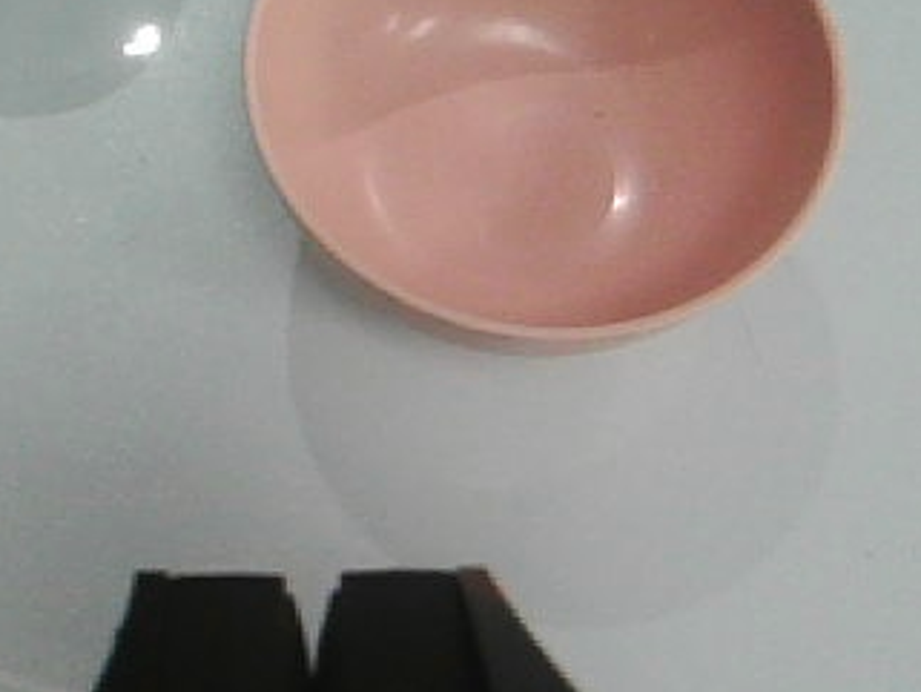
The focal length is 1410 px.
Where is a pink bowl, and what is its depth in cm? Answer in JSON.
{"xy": [540, 67], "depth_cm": 37.3}
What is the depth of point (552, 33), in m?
0.375
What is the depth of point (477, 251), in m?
0.350
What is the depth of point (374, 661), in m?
0.099
